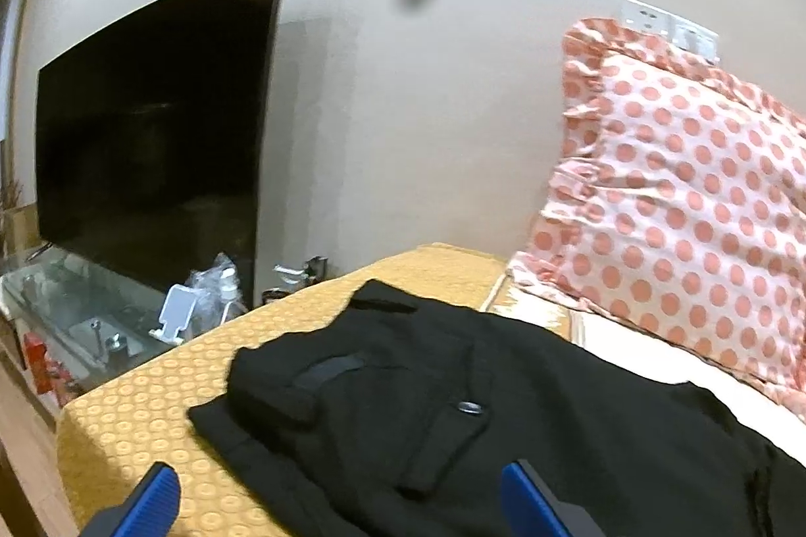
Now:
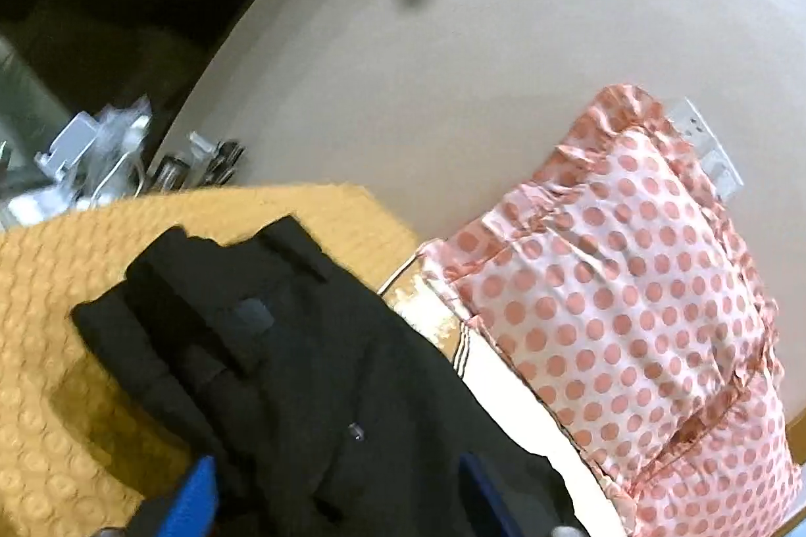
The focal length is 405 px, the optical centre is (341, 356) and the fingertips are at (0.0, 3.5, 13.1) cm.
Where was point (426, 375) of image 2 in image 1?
[533, 351]
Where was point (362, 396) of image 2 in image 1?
[472, 380]
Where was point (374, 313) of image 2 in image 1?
[469, 320]
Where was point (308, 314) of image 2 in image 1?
[403, 338]
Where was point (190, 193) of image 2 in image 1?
[283, 300]
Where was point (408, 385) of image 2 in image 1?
[518, 363]
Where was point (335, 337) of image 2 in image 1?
[431, 345]
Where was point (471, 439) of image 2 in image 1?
[591, 386]
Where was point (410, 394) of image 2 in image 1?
[517, 368]
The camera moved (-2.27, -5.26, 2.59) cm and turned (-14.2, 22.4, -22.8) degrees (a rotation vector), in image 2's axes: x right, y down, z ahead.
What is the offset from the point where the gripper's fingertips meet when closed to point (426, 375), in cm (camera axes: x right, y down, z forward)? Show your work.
In image 1: (533, 351)
Lens distortion: small
With the camera's turn undone = (533, 351) rotated by (14.2, -22.4, 22.8) degrees = (374, 295)
Shift in y = 295 − 375 = -80 px
Pixels from centre = 295 − 356 = -61 px
Depth = (focal length × move down − pixels from centre × move ahead) ÷ shift = (405 × (-5.26) − (-61) × 2.59) ÷ (-80) = (-2130.3 − (-157.99)) ÷ (-80) = -1972.31 ÷ (-80) = 24.7 cm
Right of the camera = (x − centre x) × depth ÷ focal length = (426 − 341) × 24.7 ÷ 405 = 5.2 cm
Down from the camera = (y − centre y) × depth ÷ focal length = (375 − 356) × 24.7 ÷ 405 = 1.2 cm
Offset = (right, down, depth) − fingertips = (5.2, 1.2, 24.7) − (0.0, 3.5, 13.1) = (5.2, -2.3, 11.6) cm
Between the fingers? no
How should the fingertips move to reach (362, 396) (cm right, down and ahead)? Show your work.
In image 1: (472, 380)
Lens distortion: small
With the camera's turn undone = (472, 380) rotated by (14.2, -22.4, 22.8) degrees = (314, 298)
Shift in y = 298 − 396 = -98 px
Pixels from centre = 298 − 356 = -58 px
Depth = (focal length × move down − pixels from centre × move ahead) ÷ shift = (405 × (-5.26) − (-58) × 2.59) ÷ (-98) = (-2130.3 − (-150.22)) ÷ (-98) = -1980.08 ÷ (-98) = 20.2 cm
Right of the camera = (x − centre x) × depth ÷ focal length = (362 − 341) × 20.2 ÷ 405 = 1.0 cm
Down from the camera = (y − centre y) × depth ÷ focal length = (396 − 356) × 20.2 ÷ 405 = 2.0 cm
Offset = (right, down, depth) − fingertips = (1.0, 2.0, 20.2) − (0.0, 3.5, 13.1) = (1.0, -1.5, 7.1) cm
Between the fingers? no
